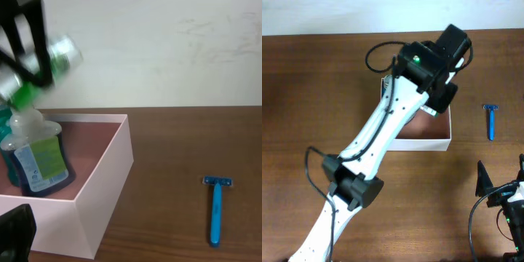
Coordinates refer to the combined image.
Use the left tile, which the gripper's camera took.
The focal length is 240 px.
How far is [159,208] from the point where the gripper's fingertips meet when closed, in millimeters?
241

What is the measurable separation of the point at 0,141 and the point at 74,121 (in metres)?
0.11

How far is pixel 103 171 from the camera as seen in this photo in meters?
0.28

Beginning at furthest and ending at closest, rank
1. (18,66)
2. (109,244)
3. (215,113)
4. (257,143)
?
1. (215,113)
2. (257,143)
3. (109,244)
4. (18,66)

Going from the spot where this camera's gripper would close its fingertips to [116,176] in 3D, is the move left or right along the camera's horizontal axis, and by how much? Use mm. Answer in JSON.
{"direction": "left", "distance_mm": 27}

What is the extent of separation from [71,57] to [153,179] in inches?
8.84

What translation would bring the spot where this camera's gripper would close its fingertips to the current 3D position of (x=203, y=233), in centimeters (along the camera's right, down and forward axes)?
(8.1, 8.9, 18.4)

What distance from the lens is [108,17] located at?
1.799 feet

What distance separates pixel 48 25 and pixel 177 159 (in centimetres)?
45.1

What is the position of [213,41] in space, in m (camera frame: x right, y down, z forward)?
(0.188, -0.202, 0.520)

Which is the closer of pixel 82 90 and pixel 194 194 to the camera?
pixel 194 194

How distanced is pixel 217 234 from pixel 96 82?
0.49 metres

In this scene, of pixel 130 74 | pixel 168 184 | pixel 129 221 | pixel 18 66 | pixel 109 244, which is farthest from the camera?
pixel 130 74

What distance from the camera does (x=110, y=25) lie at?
1.824 ft

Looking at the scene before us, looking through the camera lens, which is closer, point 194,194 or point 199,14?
point 194,194

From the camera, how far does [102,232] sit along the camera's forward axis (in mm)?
291

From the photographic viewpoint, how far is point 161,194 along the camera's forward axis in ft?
1.13

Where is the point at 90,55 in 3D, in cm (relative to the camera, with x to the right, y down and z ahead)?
(-10.0, -19.0, 60.3)

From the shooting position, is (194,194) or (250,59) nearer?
(194,194)

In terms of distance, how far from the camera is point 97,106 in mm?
675

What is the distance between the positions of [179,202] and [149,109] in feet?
1.11

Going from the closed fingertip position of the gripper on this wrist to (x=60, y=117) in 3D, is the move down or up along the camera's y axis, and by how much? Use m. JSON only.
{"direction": "up", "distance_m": 0.058}

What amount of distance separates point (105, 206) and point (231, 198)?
0.17 m

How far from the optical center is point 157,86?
60.4 cm

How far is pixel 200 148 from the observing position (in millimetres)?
434

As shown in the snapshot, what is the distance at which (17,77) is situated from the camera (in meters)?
0.21

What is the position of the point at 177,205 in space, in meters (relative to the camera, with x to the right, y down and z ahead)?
(0.064, 0.103, 0.322)
